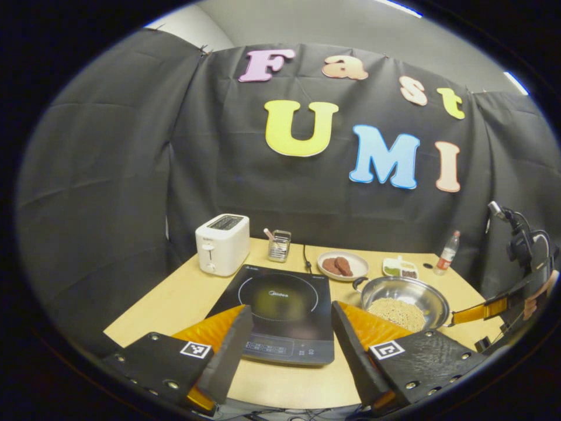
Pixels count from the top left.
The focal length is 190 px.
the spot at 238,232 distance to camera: 59.8 cm
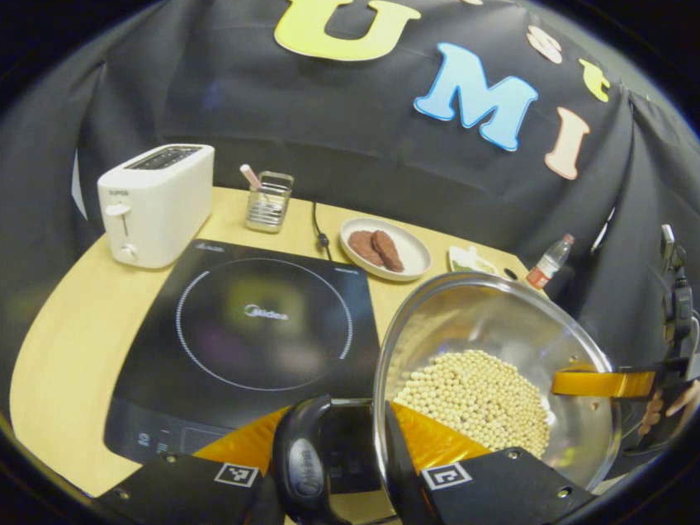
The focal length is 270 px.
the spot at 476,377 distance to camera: 21.4 cm
